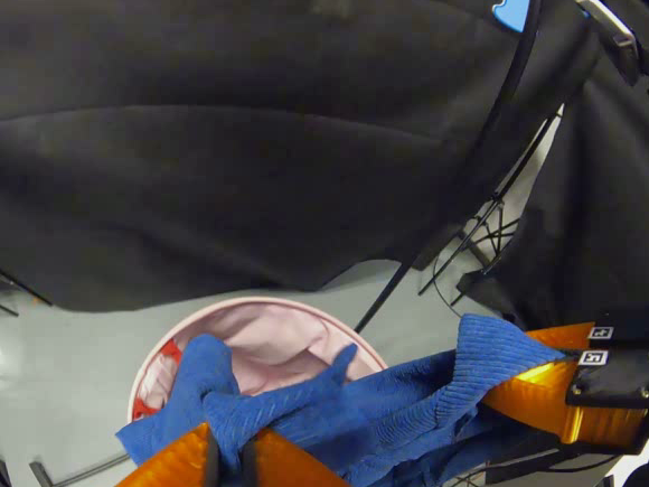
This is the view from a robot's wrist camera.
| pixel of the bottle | not in frame |
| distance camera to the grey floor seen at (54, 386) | 595 millimeters |
